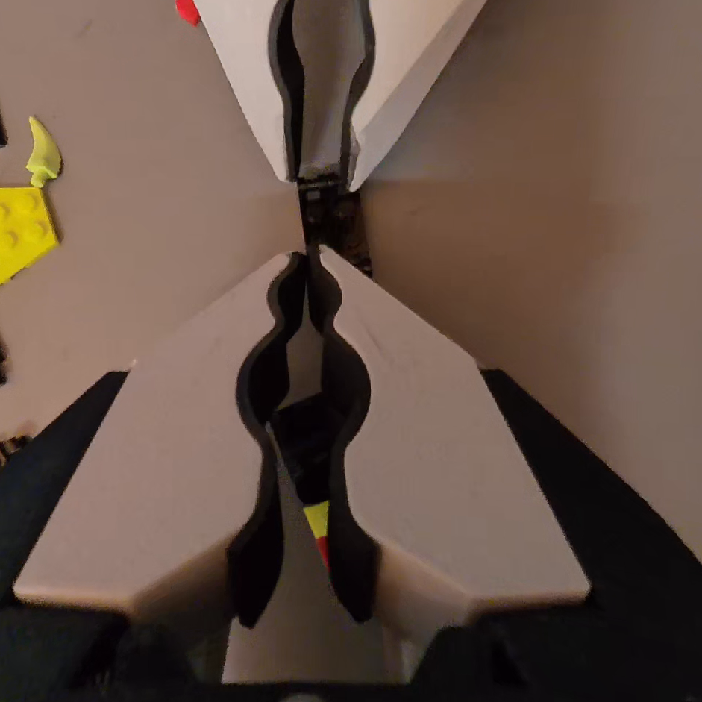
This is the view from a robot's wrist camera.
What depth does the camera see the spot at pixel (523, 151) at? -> The image puts the spot at pixel (523, 151) at a depth of 6.6 inches.
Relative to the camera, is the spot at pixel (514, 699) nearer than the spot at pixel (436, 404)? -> yep
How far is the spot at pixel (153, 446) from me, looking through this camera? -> The range from the camera to the spot at pixel (153, 446) is 3.2 inches.
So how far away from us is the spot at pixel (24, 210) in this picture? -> Measured from the camera, the spot at pixel (24, 210) is 5.9 inches away.
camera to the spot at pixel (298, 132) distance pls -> Seen from the camera, the spot at pixel (298, 132) lies at a depth of 5.5 inches.
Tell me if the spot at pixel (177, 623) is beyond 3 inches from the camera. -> nope
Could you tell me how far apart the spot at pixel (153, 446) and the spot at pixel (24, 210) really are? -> The distance from the spot at pixel (153, 446) to the spot at pixel (24, 210) is 4.1 inches.
